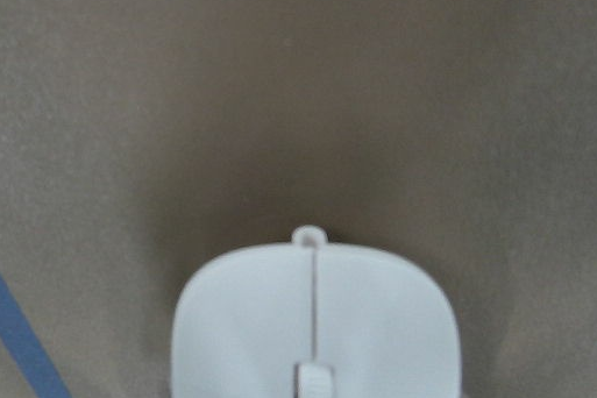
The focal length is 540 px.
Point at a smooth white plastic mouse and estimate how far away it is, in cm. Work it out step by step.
Pixel: (315, 347)
Edges: (172, 342), (459, 342)
Span in pixels = 459 - 172 = 287 px
True span ≈ 5.7 cm
Depth = focal length · true span / span in pixels = 540 · 5.7 / 287 = 10.7 cm
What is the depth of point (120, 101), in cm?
9.5
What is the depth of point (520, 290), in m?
0.114
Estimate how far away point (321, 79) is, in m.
0.090
